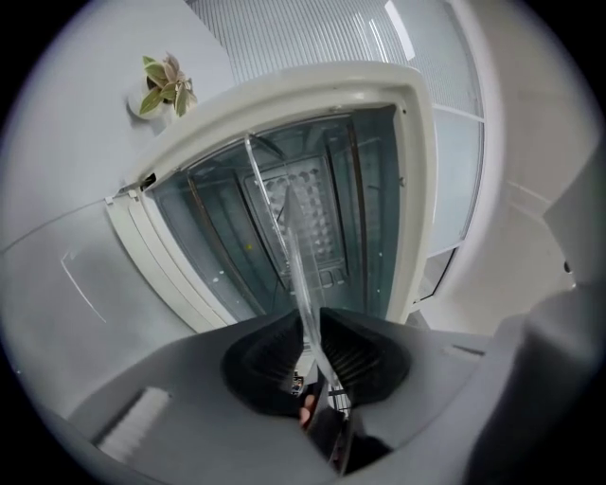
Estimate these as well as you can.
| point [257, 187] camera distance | 12 in |
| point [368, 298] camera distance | 9 in |
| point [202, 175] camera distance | 5 in |
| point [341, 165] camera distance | 10 in |
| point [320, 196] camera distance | 13 in |
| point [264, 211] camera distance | 13 in |
